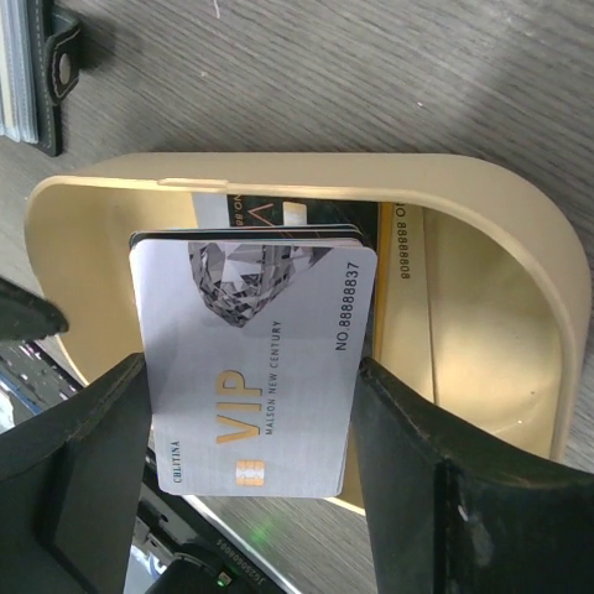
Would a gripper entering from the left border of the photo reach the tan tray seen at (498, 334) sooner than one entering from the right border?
no
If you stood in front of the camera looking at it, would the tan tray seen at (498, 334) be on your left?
yes
